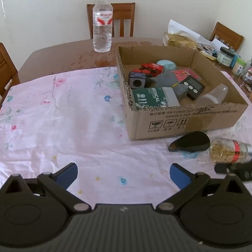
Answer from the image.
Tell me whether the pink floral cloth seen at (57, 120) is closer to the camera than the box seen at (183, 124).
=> no
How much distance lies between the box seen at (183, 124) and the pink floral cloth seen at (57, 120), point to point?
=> 22.6 cm
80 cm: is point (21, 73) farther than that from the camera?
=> no
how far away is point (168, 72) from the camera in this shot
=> 27.5 cm
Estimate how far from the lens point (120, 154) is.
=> 22.4 cm
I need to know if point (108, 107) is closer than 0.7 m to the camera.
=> yes
